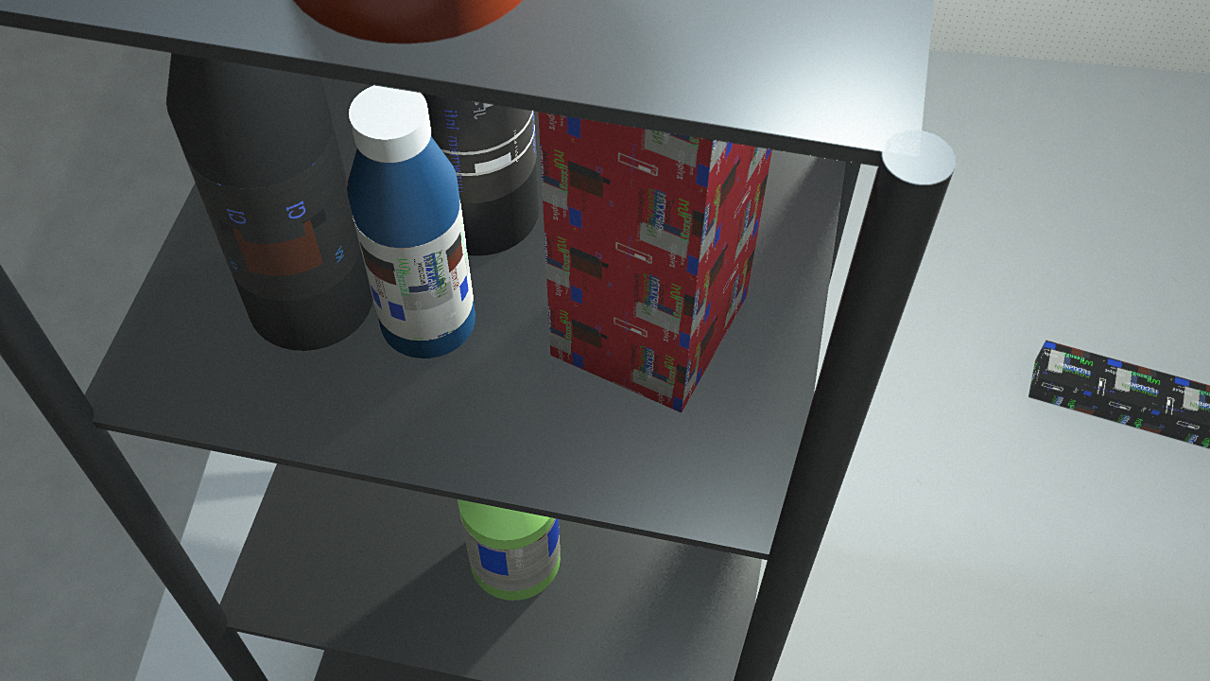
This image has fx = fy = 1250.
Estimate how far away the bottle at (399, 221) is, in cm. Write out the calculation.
True span ≈ 4.4 cm
Endpoints: (355, 228), (462, 213)
Apparent span = √((462 - 355)² + (228 - 213)²) = 108 px
Distance from the camera = focal length × true span / apparent span = 1250 × 4.4 / 108 = 50.9 cm
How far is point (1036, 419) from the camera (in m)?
1.154
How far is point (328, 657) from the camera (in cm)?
101.5
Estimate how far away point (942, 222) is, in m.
1.284
